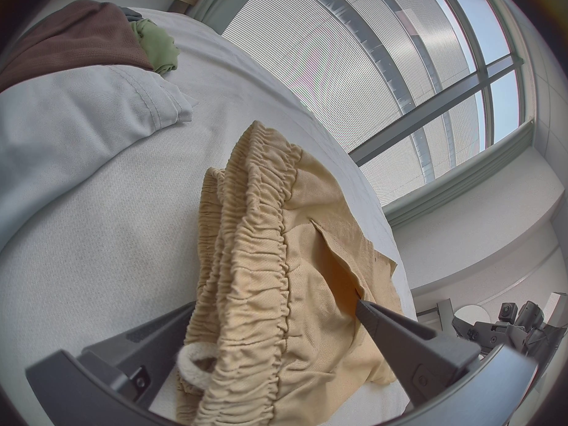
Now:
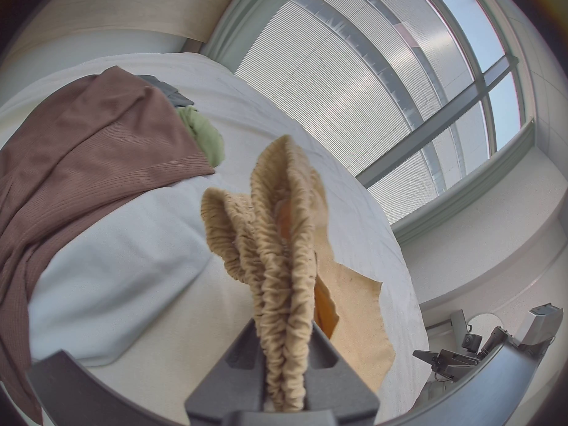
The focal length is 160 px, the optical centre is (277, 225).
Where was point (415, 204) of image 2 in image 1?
[407, 189]
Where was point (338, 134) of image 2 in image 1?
[330, 106]
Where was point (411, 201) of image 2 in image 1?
[403, 184]
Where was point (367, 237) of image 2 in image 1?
[361, 208]
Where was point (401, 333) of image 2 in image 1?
hidden
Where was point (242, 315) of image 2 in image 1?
[134, 281]
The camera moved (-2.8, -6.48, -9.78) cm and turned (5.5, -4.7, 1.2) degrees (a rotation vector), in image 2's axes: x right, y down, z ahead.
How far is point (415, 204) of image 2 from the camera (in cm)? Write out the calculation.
Same point in image 1: (407, 189)
Lens distortion: too large to triangulate
Depth by eye ~ 139.2 cm
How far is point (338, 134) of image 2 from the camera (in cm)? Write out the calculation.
Same point in image 1: (330, 106)
Lens distortion: too large to triangulate
Depth by eye ~ 108.0 cm
